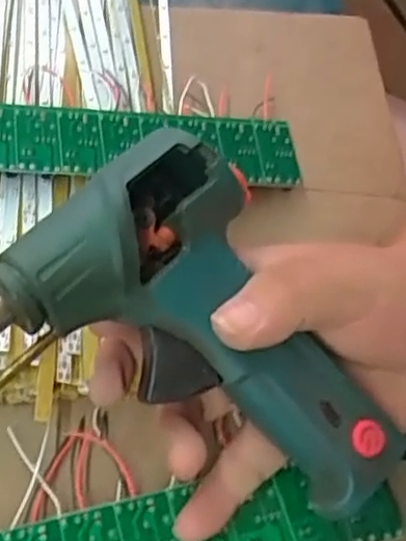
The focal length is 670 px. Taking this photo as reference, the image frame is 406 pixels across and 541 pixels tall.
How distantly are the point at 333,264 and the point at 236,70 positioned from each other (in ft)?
0.575

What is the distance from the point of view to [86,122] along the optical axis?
31.5cm

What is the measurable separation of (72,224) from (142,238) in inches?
1.18

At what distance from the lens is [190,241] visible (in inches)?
9.17

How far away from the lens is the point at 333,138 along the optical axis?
376 mm

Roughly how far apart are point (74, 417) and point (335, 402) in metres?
0.108

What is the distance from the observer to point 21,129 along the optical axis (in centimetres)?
29.8

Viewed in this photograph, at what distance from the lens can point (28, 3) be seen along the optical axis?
0.356 meters

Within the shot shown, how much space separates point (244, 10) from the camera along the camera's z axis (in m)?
0.403

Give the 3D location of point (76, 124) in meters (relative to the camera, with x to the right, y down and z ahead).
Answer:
(-0.061, -0.071, 0.314)

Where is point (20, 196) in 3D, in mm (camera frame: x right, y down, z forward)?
(-84, -34, 299)

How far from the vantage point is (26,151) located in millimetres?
295

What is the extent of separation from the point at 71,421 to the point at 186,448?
70 mm

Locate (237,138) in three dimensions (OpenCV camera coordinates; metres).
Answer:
(0.017, -0.068, 0.343)

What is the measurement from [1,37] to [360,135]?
0.202 metres

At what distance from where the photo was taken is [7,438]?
0.904ft

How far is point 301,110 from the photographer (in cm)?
37.7
